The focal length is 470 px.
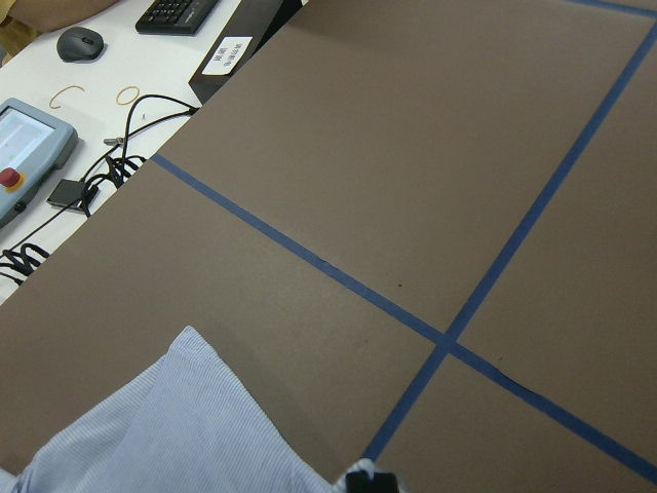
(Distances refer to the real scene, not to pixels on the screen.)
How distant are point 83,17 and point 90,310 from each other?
815 millimetres

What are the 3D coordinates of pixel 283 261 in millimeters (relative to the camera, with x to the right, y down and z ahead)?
(-42, 15, 436)

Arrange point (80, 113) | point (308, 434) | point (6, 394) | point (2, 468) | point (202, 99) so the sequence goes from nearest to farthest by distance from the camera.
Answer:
point (308, 434), point (2, 468), point (6, 394), point (202, 99), point (80, 113)

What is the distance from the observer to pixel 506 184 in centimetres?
41.7

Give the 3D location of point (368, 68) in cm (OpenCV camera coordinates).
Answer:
(4.3, -20.1, 54.1)

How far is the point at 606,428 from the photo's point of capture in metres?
0.30

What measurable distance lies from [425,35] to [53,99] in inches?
27.68

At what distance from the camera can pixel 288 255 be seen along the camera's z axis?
0.44 m

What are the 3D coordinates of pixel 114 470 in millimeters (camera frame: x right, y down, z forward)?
(-169, 178, 372)

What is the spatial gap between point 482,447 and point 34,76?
104.0 cm

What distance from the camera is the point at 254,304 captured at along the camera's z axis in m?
0.42

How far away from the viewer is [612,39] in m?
0.47

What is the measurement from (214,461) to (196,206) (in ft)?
0.84

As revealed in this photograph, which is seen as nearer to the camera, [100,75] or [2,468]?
[2,468]

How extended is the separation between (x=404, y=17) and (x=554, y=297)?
1.267ft

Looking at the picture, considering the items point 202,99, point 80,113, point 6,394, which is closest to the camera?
point 6,394

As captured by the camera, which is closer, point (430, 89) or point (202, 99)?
point (430, 89)

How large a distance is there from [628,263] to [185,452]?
14.37 inches

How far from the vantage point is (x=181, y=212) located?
50.1cm

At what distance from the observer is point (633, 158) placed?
39.7 centimetres

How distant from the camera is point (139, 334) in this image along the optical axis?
43.6cm

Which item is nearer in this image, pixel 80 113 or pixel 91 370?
pixel 91 370

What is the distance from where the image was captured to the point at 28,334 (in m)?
0.47
